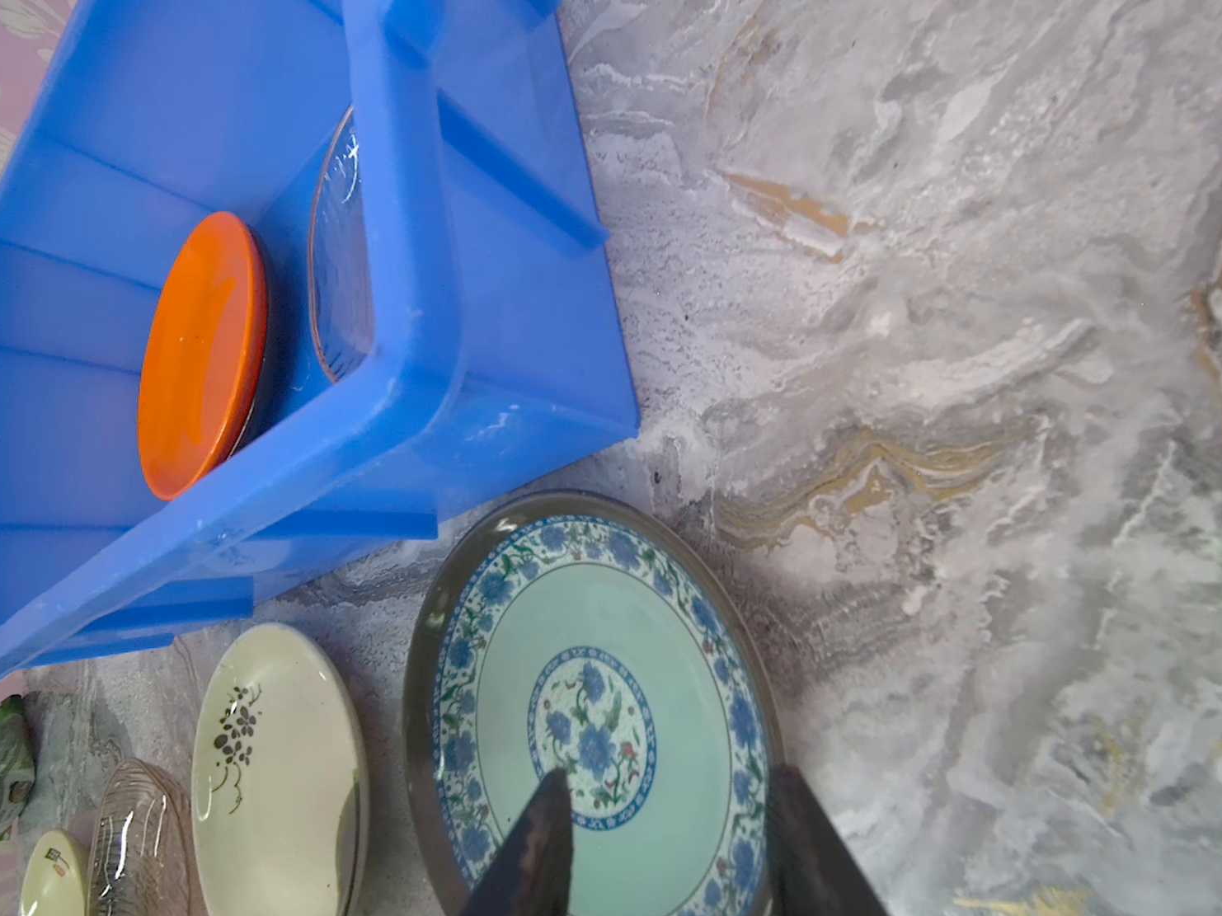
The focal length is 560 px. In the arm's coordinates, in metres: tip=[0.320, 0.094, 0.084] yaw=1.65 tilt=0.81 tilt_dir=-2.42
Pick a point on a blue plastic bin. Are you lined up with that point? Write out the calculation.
Blue plastic bin: at (192, 105)
Going straight down, the gripper lands at: (774, 724)
Offset right in the picture ≈ -0.268 m
Offset up in the picture ≈ 0.247 m
Picture right, in the arm's axes = (cos(yaw), sin(yaw)) = (cos(1.65), sin(1.65)) = (-0.079, 0.997)
Picture up, in the arm's axes = (-sin(yaw), cos(yaw)) = (-0.997, -0.079)
Move = offset right · picture right + offset up · picture up = -0.268 · (-0.079, 0.997) + 0.247 · (-0.997, -0.079) = (-0.225, -0.287) m
Target = tip + move = (0.320, 0.094) + (-0.225, -0.287) = (0.095, -0.193) m
Distance to move = √((-0.225)² + (-0.287)²) = 0.365 m
Lined up (within 0.02 m)? 0.365 ≥ 0.02, so no
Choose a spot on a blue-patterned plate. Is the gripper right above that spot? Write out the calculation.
Blue-patterned plate: at (582, 657)
Going straight down, the gripper lands at: (774, 724)
Offset right in the picture ≈ -0.075 m
Offset up in the picture ≈ 0.009 m
Picture right, in the arm's axes = (cos(yaw), sin(yaw)) = (cos(1.65), sin(1.65)) = (-0.079, 0.997)
Picture up, in the arm's axes = (-sin(yaw), cos(yaw)) = (-0.997, -0.079)
Move = offset right · picture right + offset up · picture up = -0.075 · (-0.079, 0.997) + 0.009 · (-0.997, -0.079) = (-0.003, -0.075) m
Target = tip + move = (0.320, 0.094) + (-0.003, -0.075) = (0.317, 0.019) m
Distance to move = √((-0.003)² + (-0.075)²) = 0.075 m
Lined up (within 0.02 m)? 0.075 ≥ 0.02, so no
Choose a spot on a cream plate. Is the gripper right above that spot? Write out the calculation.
Cream plate: at (279, 753)
Going straight down, the gripper lands at: (774, 724)
Offset right in the picture ≈ -0.270 m
Offset up in the picture ≈ -0.048 m
Picture right, in the arm's axes = (cos(yaw), sin(yaw)) = (cos(1.65), sin(1.65)) = (-0.079, 0.997)
Picture up, in the arm's axes = (-sin(yaw), cos(yaw)) = (-0.997, -0.079)
Move = offset right · picture right + offset up · picture up = -0.270 · (-0.079, 0.997) + (-0.048) · (-0.997, -0.079) = (0.069, -0.265) m
Target = tip + move = (0.320, 0.094) + (0.069, -0.265) = (0.389, -0.171) m
Distance to move = √(0.069² + (-0.265)²) = 0.274 m
Lined up (within 0.02 m)? 0.274 ≥ 0.02, so no
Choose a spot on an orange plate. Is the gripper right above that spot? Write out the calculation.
Orange plate: at (209, 327)
Going straight down, the gripper lands at: (774, 724)
Offset right in the picture ≈ -0.340 m
Offset up in the picture ≈ 0.171 m
Picture right, in the arm's axes = (cos(yaw), sin(yaw)) = (cos(1.65), sin(1.65)) = (-0.079, 0.997)
Picture up, in the arm's axes = (-sin(yaw), cos(yaw)) = (-0.997, -0.079)
Move = offset right · picture right + offset up · picture up = -0.340 · (-0.079, 0.997) + 0.171 · (-0.997, -0.079) = (-0.144, -0.352) m
Target = tip + move = (0.320, 0.094) + (-0.144, -0.352) = (0.176, -0.258) m
Distance to move = √((-0.144)² + (-0.352)²) = 0.380 m
Lined up (within 0.02 m)? 0.380 ≥ 0.02, so no
